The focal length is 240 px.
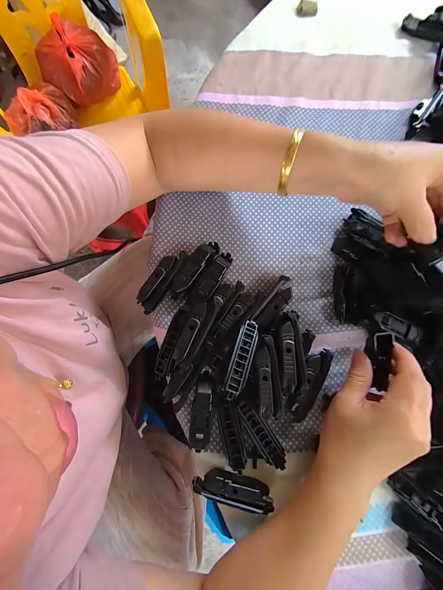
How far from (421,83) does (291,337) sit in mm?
409

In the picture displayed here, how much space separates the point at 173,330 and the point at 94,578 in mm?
211

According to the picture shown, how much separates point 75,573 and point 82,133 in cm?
37.1

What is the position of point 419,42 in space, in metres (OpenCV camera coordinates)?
(0.275, -0.350, 0.386)

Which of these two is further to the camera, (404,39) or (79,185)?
(404,39)

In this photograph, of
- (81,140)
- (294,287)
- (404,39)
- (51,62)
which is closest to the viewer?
(81,140)

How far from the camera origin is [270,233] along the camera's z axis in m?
0.305

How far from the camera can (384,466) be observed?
184 millimetres

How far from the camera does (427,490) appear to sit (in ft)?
0.782

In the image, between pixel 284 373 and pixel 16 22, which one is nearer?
pixel 284 373

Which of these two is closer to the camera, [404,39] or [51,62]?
[404,39]

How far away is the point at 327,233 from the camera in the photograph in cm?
31.1

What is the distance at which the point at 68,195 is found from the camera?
20.1 centimetres

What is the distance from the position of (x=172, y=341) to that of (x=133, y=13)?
0.878 meters

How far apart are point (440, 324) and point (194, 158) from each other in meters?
0.298

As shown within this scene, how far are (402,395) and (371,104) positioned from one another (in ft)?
1.231

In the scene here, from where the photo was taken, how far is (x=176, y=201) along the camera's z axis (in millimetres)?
310

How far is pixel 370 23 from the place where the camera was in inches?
15.07

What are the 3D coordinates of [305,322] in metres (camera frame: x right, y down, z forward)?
(0.095, 0.035, 0.283)

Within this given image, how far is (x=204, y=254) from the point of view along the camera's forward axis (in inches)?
10.47

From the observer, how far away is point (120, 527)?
29.1 cm

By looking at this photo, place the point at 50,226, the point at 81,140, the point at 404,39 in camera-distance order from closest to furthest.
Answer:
1. the point at 50,226
2. the point at 81,140
3. the point at 404,39

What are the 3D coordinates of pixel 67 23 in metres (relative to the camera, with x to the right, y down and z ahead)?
(-0.471, -0.813, 0.765)
